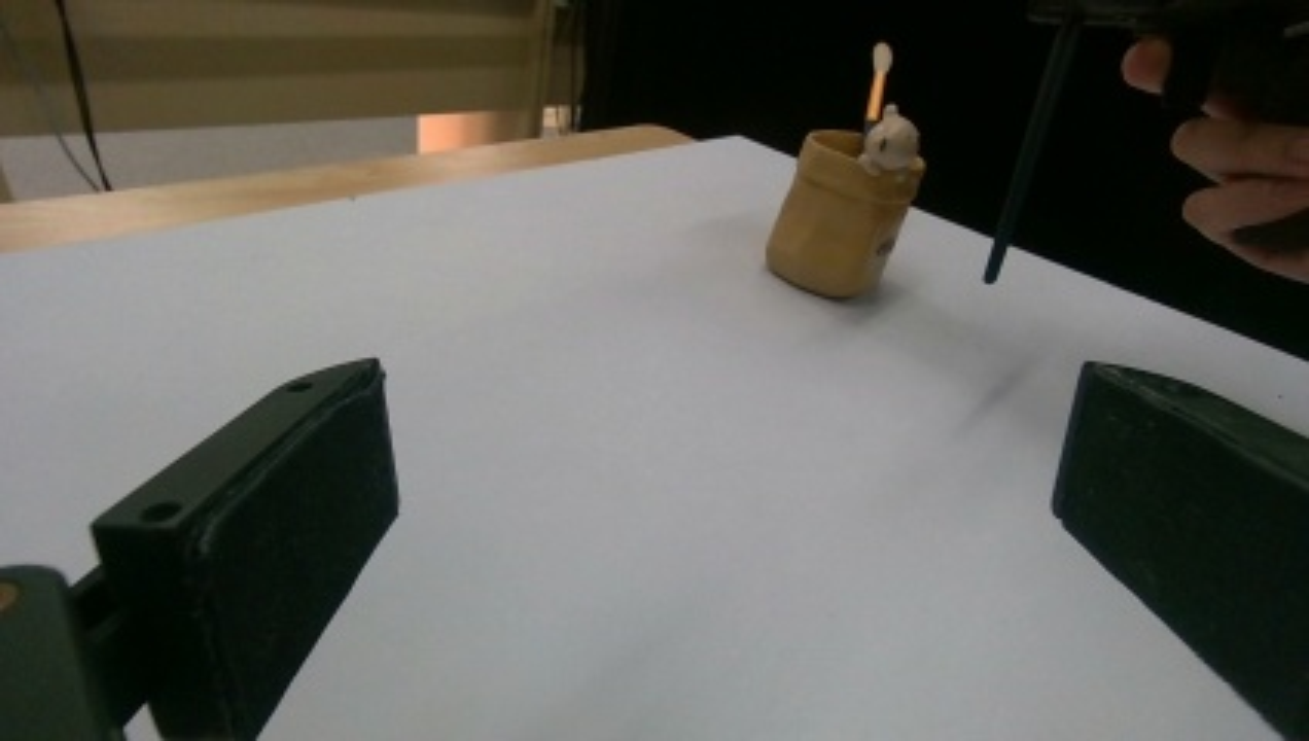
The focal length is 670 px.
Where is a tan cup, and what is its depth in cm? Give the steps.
Pixel: (844, 211)
Endpoints: (812, 288), (860, 168)
Size in pixels = sqrt((860 - 812)^2 + (288 - 168)^2) = 129 px
Physical size ≈ 7.0 cm
Distance from the camera = focal length * physical size / size in pixels = 670 * 7.0 / 129 = 36.4 cm
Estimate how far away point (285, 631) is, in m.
0.068
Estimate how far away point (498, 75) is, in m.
1.791
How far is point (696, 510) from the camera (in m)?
0.231
